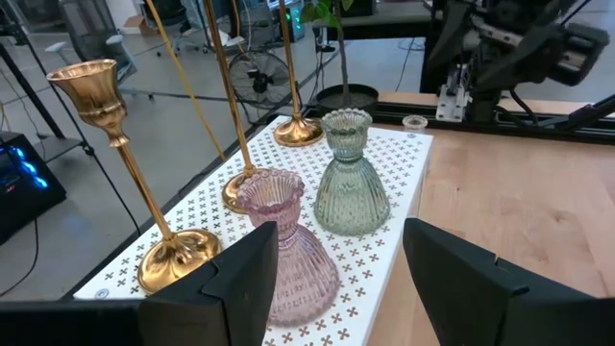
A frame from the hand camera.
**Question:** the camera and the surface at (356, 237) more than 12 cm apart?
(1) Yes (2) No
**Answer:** (1)

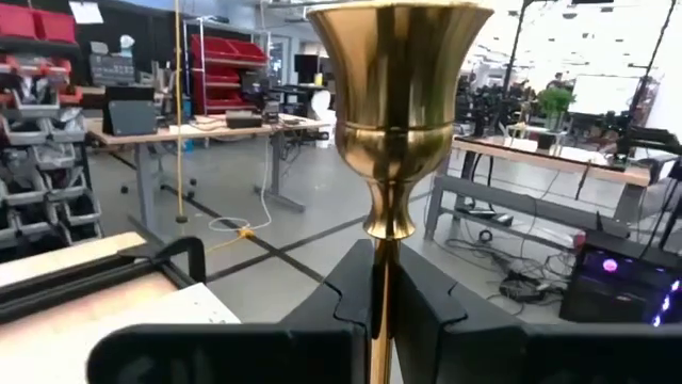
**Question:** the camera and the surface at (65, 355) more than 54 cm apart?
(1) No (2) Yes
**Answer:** (1)

